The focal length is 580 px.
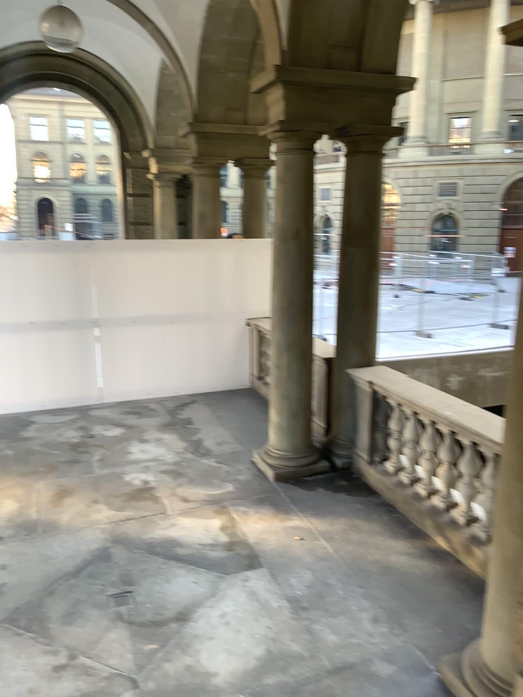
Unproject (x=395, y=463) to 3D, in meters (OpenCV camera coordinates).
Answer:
(1.14, 1.04, 4.93)

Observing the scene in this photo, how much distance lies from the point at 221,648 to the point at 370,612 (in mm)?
938

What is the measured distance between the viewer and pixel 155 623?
3.44m

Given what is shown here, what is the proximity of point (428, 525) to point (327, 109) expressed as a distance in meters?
3.44

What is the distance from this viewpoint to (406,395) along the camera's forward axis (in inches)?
186

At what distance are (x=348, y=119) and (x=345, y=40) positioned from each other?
605 millimetres

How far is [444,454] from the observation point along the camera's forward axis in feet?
14.0

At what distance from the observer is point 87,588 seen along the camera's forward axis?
12.3 feet

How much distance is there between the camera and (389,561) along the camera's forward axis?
4055 millimetres

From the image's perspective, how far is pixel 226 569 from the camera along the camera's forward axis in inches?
156

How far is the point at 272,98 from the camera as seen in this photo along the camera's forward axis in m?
4.88

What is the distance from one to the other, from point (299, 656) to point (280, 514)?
1.55 meters

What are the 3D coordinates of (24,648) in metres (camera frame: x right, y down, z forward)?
(-1.31, 1.70, 3.22)

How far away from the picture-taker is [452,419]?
4.13m

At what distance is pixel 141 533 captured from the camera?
4.38 meters

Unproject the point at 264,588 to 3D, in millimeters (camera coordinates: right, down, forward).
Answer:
(25, 1601, 3756)

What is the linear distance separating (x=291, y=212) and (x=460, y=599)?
3.20 meters
